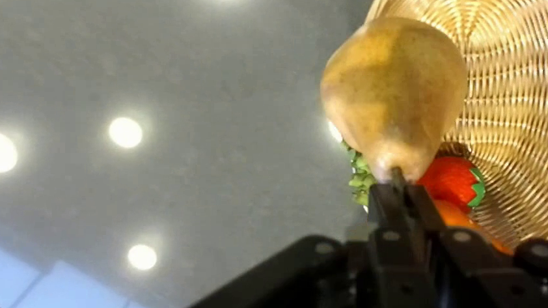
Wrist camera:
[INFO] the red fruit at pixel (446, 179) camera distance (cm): 31.8
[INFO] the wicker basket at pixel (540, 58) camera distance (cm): 30.9
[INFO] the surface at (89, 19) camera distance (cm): 36.2
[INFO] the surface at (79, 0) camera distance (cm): 35.7
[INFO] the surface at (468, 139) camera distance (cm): 34.3
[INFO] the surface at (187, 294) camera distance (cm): 46.3
